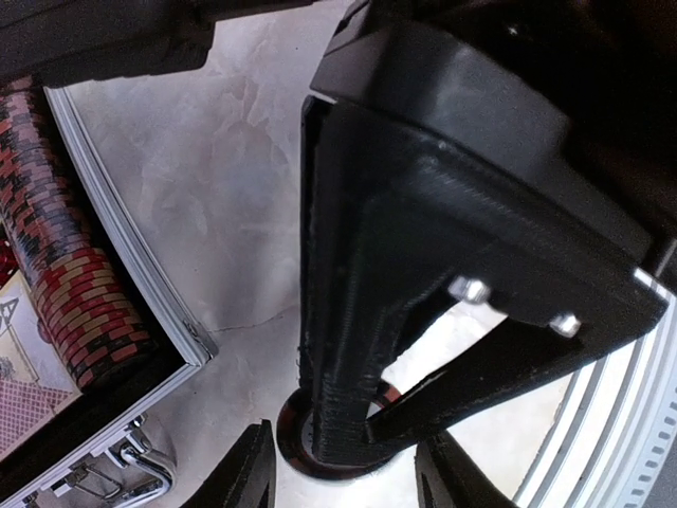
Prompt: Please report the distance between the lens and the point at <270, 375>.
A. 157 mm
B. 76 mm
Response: A

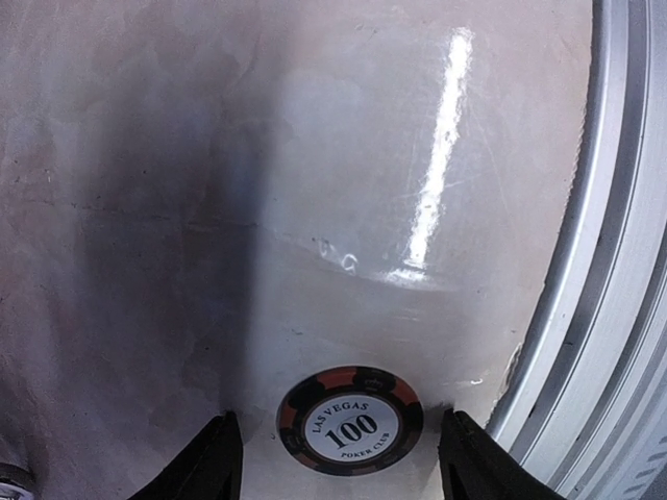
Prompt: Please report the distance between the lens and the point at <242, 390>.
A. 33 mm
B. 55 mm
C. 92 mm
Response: C

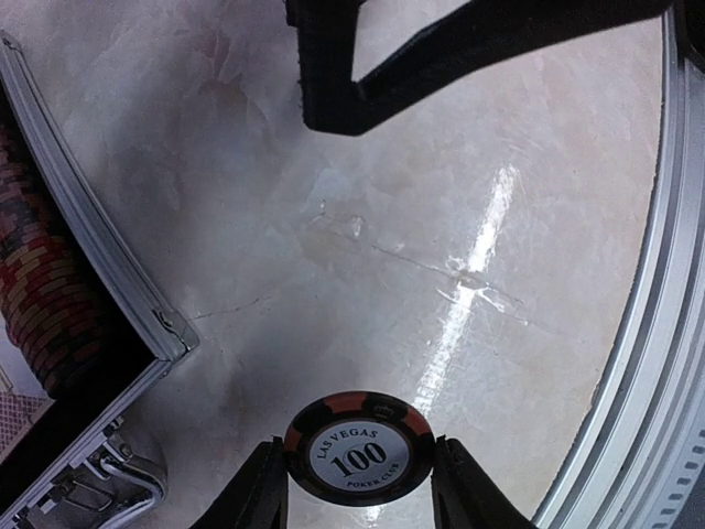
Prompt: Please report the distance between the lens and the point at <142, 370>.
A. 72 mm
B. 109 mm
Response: B

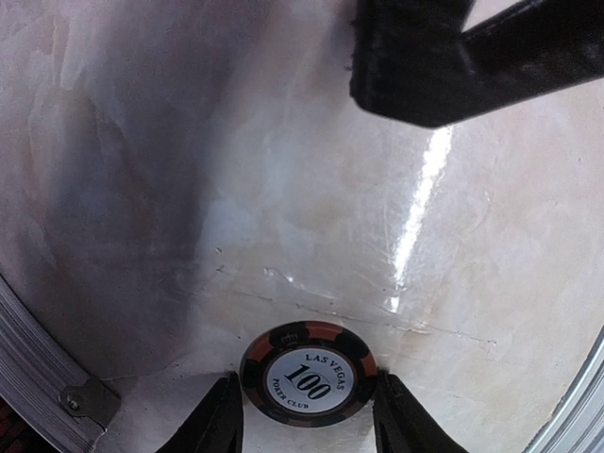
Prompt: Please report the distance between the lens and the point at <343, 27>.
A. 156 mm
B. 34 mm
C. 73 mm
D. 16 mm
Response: C

